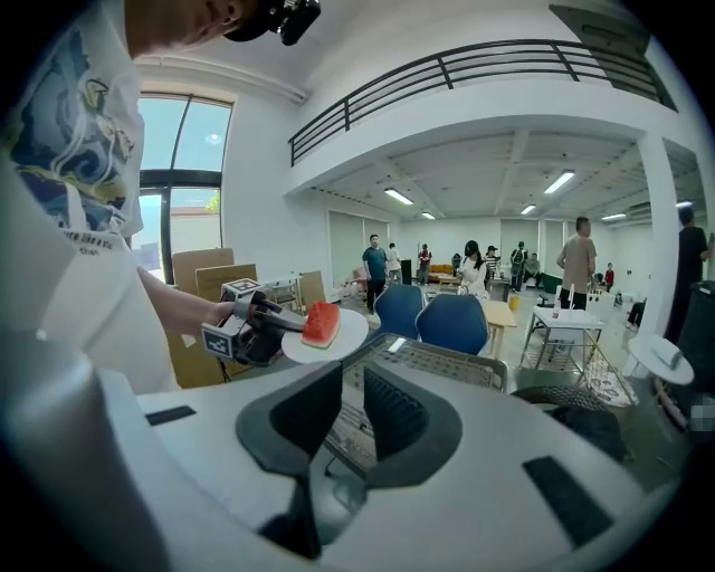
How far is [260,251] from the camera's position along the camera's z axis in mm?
2915

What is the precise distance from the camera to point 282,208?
3.131m

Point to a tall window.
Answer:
(183, 155)

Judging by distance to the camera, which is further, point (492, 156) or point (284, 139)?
point (284, 139)

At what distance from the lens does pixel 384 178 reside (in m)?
3.099

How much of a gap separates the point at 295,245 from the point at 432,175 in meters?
3.152

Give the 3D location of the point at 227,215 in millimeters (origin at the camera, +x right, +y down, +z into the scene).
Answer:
(-2251, -1134, 2386)

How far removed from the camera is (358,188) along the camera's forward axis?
3.697 metres

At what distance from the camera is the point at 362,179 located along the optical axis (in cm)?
317.0

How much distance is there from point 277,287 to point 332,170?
6.949 feet

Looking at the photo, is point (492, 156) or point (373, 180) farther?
point (373, 180)

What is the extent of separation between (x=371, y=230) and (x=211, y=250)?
465.6cm

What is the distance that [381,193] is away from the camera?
410.0 centimetres

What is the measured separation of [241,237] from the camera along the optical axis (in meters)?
2.630

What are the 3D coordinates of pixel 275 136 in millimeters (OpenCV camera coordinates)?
(-1721, -3021, 2687)

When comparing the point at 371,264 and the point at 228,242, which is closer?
the point at 228,242

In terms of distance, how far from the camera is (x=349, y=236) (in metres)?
4.758

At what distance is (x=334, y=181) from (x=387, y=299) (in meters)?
2.994
